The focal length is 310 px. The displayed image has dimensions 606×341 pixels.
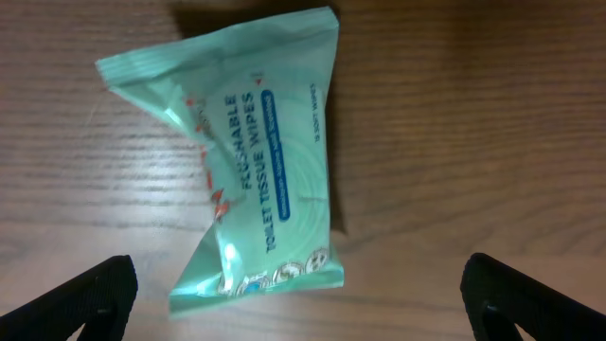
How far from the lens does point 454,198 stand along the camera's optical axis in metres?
0.172

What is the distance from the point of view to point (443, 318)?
0.703 ft

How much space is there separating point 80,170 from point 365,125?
14.4 cm

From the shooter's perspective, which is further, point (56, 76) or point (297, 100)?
point (56, 76)

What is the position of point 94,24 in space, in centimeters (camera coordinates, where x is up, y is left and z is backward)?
(6.0, 8.5, -12.6)

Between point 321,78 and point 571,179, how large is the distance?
16.1cm

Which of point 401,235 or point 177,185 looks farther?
point 401,235

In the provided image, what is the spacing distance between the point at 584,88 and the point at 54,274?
0.303 m

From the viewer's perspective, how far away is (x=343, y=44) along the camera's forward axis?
135 millimetres

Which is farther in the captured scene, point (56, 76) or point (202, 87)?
point (56, 76)

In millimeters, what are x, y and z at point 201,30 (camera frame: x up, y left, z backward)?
(58, 42, -129)

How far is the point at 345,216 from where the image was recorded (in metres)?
0.173

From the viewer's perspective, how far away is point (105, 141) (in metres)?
0.147

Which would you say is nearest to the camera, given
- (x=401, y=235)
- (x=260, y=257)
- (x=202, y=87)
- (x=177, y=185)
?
(x=202, y=87)

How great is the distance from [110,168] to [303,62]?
111mm

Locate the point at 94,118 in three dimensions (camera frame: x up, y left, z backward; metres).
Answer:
(0.023, 0.096, -0.142)

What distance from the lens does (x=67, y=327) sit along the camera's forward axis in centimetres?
6.8

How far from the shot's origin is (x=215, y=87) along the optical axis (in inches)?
3.97

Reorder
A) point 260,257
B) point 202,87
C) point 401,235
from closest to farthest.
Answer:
point 202,87 → point 260,257 → point 401,235

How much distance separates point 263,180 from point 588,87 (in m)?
0.167

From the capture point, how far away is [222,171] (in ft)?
0.345

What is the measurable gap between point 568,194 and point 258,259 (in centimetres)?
18.2

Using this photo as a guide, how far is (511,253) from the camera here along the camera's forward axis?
0.632ft
